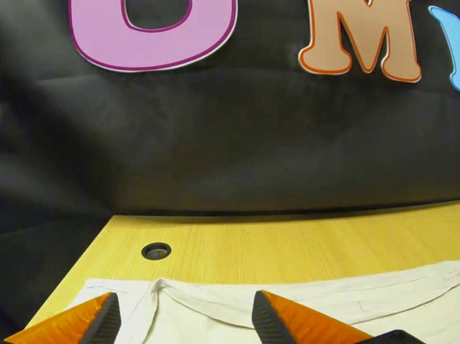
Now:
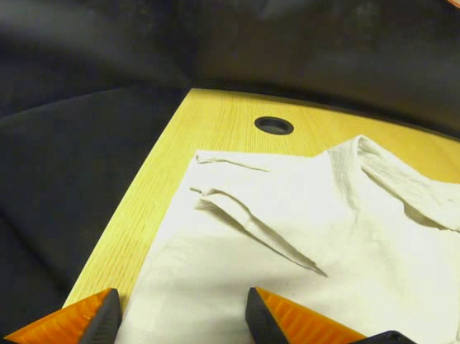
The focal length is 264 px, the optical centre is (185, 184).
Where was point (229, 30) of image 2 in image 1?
[123, 170]
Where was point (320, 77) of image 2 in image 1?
[208, 194]
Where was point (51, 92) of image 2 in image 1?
[10, 223]
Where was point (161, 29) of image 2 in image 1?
[76, 174]
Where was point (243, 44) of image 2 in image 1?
[137, 179]
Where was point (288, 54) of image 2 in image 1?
[174, 181]
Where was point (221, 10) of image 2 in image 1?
[113, 155]
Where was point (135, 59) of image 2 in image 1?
[63, 198]
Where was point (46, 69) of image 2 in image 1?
[3, 207]
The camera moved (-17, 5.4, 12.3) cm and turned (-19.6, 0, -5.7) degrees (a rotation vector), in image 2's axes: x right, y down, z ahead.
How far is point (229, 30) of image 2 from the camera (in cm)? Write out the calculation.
In image 1: (123, 170)
Lens distortion: too large to triangulate
Depth by eye ~ 32.5 cm
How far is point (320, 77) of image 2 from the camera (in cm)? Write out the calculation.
In image 1: (208, 194)
Lens distortion: too large to triangulate
Depth by eye ~ 35.5 cm
